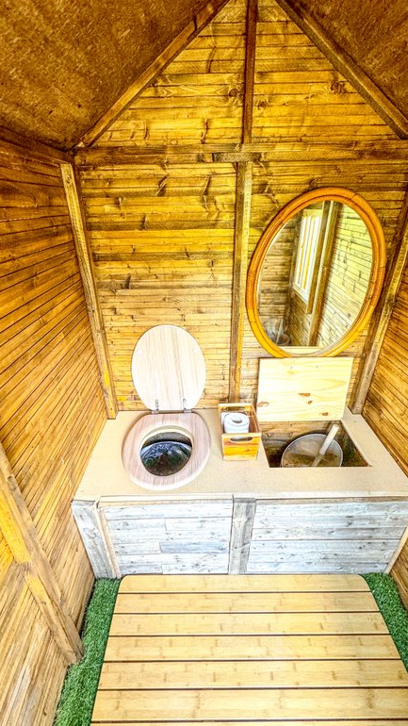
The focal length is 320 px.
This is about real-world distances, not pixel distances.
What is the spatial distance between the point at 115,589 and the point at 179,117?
8.42 ft

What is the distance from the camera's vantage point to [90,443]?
75.0 inches

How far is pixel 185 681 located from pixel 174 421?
128cm

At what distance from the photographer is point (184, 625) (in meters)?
1.71

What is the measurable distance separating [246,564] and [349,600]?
1.97 ft

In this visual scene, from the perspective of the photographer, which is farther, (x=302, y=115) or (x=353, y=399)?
(x=353, y=399)

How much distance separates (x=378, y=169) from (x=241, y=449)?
65.1 inches

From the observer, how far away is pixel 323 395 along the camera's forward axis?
2132mm

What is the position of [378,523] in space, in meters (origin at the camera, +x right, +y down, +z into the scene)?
(0.94, 0.87, 1.73)

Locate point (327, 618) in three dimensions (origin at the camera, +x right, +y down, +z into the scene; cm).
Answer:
(67, 139, 174)

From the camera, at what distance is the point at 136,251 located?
180cm

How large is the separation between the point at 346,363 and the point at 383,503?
0.83m

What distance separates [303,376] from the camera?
82.2 inches

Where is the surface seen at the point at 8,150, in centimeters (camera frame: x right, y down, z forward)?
(-69, -75, 111)

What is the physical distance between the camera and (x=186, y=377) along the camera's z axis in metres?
2.12

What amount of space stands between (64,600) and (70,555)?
0.59 feet

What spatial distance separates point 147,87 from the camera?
4.80 feet

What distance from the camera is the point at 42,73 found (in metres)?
0.95

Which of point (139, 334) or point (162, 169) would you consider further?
point (139, 334)

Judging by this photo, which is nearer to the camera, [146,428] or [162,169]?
[162,169]

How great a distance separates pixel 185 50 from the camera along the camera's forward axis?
1409mm
